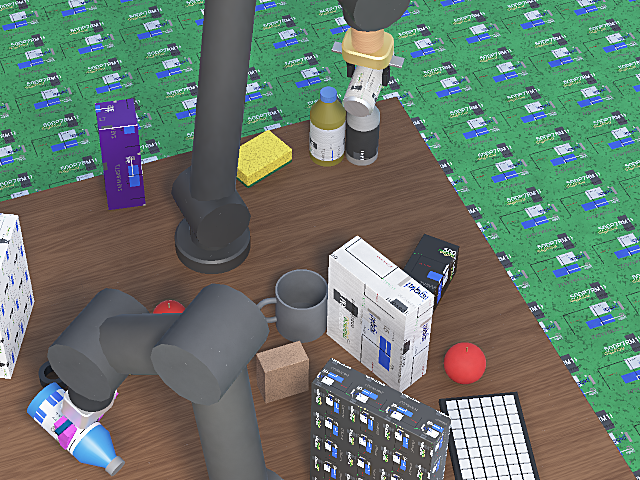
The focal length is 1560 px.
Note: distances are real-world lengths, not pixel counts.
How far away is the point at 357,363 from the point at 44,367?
517 mm

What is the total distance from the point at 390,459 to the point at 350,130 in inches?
31.38

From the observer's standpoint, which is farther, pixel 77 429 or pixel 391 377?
pixel 391 377

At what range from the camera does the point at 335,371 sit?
225.2 centimetres

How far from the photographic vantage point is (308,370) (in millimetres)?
2530

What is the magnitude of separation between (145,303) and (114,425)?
0.841 ft

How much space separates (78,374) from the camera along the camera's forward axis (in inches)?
85.13

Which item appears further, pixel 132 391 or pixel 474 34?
pixel 474 34

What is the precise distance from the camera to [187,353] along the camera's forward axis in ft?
6.44

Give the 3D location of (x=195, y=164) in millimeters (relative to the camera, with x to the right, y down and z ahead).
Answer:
(-207, -125, 2599)

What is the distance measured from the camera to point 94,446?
237.7cm

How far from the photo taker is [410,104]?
14.074 feet

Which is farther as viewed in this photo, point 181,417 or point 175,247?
point 175,247

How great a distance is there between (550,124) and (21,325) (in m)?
2.03

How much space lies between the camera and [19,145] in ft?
13.65

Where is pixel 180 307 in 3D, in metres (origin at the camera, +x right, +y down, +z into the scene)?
(-0.234, 0.113, 2.620)

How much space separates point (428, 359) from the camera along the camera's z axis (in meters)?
2.62
